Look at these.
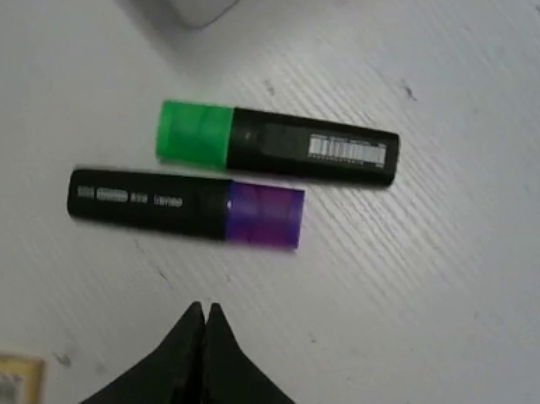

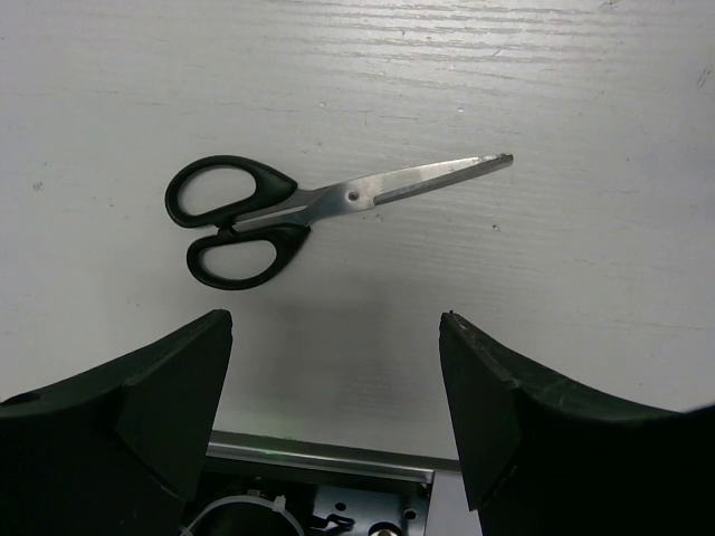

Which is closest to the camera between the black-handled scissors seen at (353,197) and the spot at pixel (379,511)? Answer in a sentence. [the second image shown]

Of the black-handled scissors seen at (353,197) and the spot at pixel (379,511), nearest the camera position is the black-handled scissors seen at (353,197).

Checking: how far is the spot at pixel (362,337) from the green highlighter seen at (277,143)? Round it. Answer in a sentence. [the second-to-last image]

The distance separating the spot at pixel (362,337) and the green highlighter seen at (277,143) is roughly 9 cm.

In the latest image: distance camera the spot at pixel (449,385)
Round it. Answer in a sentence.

The distance from the camera to the spot at pixel (449,385) is 13 cm.

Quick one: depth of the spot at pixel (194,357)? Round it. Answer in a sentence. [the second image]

The camera is separated from the spot at pixel (194,357) by 12 cm.

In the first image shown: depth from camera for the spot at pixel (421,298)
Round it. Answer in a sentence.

Seen from the camera, the spot at pixel (421,298) lies at a depth of 25 cm.

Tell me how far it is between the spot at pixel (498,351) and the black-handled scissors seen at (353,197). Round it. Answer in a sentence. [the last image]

The straight-line distance between the spot at pixel (498,351) and the black-handled scissors seen at (353,197) is 12 cm.

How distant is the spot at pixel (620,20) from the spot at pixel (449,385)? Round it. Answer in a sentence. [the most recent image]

A string stretched from the spot at pixel (449,385) to the spot at pixel (620,20) would measure 16 cm.

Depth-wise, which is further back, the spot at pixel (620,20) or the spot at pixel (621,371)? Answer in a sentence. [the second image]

Between the spot at pixel (620,20) and the spot at pixel (621,371), the more distant from the lens is the spot at pixel (621,371).

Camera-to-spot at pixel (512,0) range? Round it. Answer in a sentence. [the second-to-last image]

The spot at pixel (512,0) has a depth from the camera of 26 cm.

